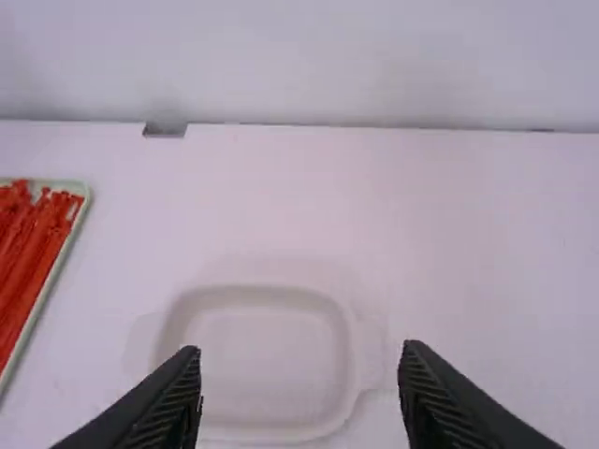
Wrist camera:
Is the point at [49, 133] nearer the camera than the white dish at [257, 369], or is it the reverse?
=> the white dish at [257, 369]
What is the direct line distance between the point at [329, 403] and the white dish at [257, 369]?
=> 0.077 meters
How far off is the point at [149, 190] from whoever took this picture?
=> 0.492 meters
the depth at the point at [49, 89]?
=> 0.547 meters
Which is further off, the point at [460, 50] or the point at [329, 403]?
=> the point at [460, 50]
What depth does the camera see the point at [25, 37] at?
=> 0.484 meters
Please report the distance between the lens and the point at [493, 88].
=> 0.501 meters
Compute the norm of the vector from the point at [25, 37] to the point at [49, 89].
=> 0.078 meters
